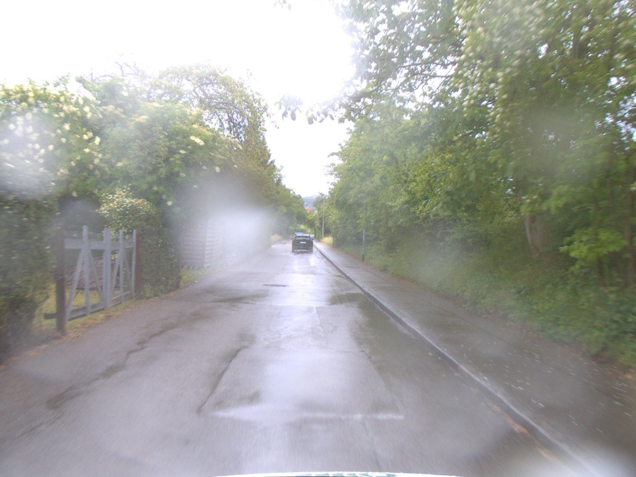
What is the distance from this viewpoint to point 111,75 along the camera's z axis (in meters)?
15.7

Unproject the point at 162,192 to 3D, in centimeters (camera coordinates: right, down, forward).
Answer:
(-363, -102, 1495)

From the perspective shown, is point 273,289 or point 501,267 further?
point 273,289

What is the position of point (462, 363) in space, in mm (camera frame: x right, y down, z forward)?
(1674, 1393, 7488)

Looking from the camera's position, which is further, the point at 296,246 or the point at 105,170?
the point at 296,246

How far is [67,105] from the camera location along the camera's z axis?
1550 centimetres

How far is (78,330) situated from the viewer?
31.6 feet

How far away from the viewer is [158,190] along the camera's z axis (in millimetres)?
14853

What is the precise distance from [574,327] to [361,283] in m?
11.7

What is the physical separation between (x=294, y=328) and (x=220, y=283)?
27.8 feet

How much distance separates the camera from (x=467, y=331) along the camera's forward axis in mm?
9779

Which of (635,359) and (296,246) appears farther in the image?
(296,246)

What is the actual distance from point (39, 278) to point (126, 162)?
699cm

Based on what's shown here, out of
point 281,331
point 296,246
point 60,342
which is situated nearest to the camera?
point 60,342

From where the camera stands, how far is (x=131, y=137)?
14.8 metres

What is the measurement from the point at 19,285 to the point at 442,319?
6.70 metres

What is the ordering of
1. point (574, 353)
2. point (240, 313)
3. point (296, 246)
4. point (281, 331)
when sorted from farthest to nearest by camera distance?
point (296, 246)
point (240, 313)
point (281, 331)
point (574, 353)

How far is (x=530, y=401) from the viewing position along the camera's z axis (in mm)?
5767

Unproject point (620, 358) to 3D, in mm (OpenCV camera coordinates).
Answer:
(3348, 1262, 7136)

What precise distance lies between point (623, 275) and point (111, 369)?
6083mm

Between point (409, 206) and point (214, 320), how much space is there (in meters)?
9.92

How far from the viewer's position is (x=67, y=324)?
355 inches

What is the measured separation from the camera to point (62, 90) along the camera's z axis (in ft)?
51.6
